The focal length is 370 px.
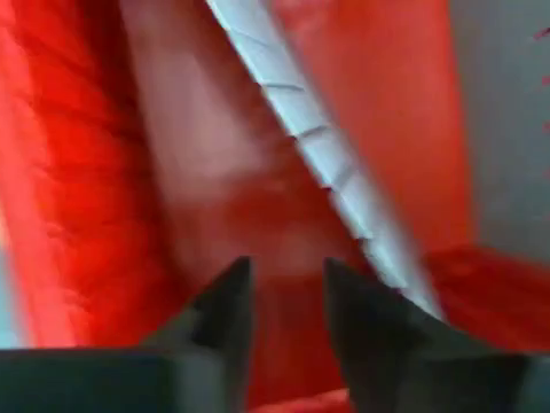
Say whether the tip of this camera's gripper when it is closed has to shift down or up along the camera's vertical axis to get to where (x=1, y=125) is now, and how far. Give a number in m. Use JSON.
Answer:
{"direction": "up", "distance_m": 0.054}

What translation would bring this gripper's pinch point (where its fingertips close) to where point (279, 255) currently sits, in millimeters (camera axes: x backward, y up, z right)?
(-246, -28, -2)

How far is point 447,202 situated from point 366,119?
11.2 centimetres

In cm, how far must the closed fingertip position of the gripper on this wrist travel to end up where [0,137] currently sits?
14.1

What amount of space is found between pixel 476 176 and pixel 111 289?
328mm

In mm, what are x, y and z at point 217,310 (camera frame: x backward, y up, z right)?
(-70, -20, -11)

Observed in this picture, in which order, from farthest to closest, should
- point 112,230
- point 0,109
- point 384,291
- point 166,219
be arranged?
point 166,219, point 112,230, point 0,109, point 384,291

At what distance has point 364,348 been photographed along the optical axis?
75 millimetres

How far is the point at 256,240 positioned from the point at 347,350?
27.3 centimetres

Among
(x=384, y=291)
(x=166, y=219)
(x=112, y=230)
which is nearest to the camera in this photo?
(x=384, y=291)

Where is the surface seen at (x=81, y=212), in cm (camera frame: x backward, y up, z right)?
(-19.2, -0.3, -10.4)

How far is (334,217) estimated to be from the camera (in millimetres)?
356

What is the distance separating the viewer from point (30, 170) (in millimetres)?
157

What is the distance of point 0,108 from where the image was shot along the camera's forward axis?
153mm

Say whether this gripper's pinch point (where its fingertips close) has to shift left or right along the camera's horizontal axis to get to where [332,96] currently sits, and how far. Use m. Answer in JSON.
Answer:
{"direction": "right", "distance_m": 0.050}

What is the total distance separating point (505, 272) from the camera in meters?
0.297

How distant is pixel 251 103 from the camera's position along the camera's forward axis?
1.140 ft

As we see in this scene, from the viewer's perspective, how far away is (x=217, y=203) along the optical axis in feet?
1.155

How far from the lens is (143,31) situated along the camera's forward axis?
334 mm

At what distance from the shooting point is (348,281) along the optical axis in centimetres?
8.7

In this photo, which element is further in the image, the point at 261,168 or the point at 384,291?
the point at 261,168

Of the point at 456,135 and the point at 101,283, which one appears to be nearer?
the point at 101,283

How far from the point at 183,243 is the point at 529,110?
308mm

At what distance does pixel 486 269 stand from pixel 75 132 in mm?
323

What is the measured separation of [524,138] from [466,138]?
6.6 cm

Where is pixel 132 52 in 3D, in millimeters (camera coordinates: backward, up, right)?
(-336, 144, -133)
